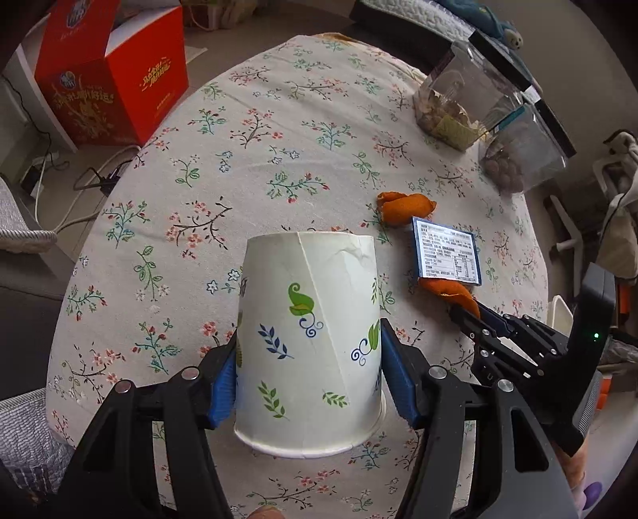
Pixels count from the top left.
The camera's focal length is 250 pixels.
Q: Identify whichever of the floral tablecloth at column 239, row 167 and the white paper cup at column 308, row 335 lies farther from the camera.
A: the floral tablecloth
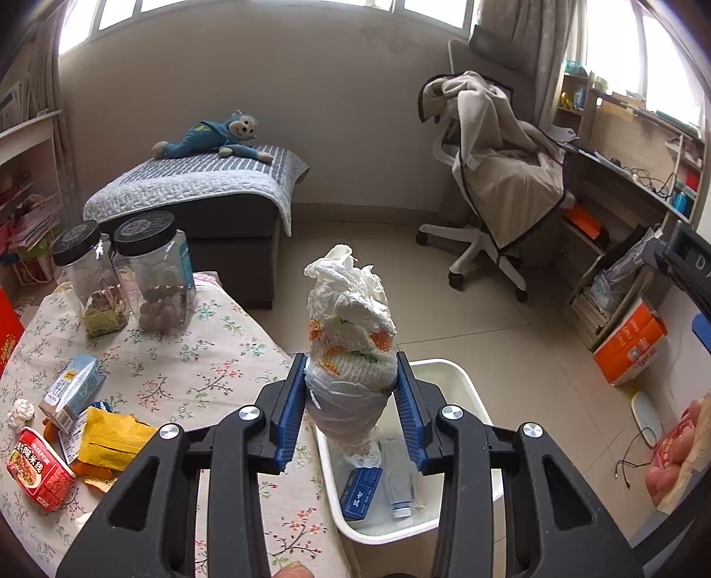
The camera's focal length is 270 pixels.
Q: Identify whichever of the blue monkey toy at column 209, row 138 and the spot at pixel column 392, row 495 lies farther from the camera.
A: the blue monkey toy at column 209, row 138
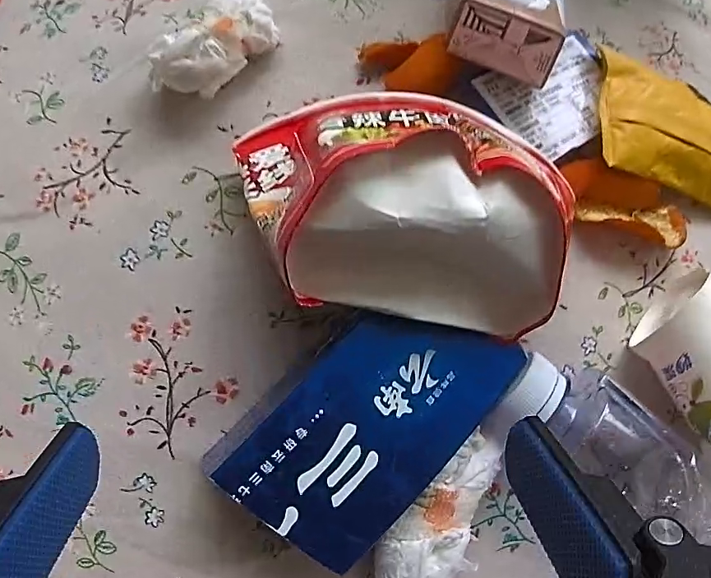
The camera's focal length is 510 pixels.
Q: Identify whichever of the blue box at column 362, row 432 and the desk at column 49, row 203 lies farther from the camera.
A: the desk
